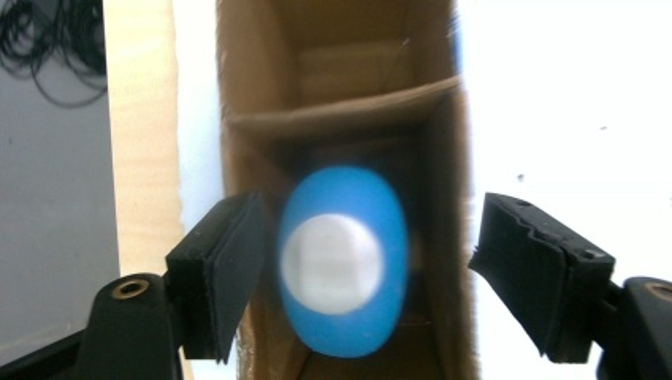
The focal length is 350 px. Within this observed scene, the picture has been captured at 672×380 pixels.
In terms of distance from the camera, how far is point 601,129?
28.0 centimetres

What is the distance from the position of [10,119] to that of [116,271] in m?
0.659

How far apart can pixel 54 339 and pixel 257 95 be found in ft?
4.641

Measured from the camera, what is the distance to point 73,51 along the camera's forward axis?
111.9 centimetres

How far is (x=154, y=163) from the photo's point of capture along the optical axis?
34.9 centimetres

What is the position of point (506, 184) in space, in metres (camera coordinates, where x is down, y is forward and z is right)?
(-0.005, 0.288, 0.143)

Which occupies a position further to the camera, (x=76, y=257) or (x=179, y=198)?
(x=76, y=257)

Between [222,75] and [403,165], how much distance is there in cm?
19.0

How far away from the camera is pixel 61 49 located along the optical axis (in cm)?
112.5

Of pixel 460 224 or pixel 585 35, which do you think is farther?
pixel 585 35

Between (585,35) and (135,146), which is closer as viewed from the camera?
(585,35)

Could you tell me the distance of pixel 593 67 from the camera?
281 mm

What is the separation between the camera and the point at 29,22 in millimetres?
1128

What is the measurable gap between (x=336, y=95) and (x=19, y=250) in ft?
4.624

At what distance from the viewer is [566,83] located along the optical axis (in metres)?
0.283

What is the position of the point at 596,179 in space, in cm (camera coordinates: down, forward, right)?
(-0.9, 28.0, 21.4)

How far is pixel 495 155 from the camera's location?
0.289 metres
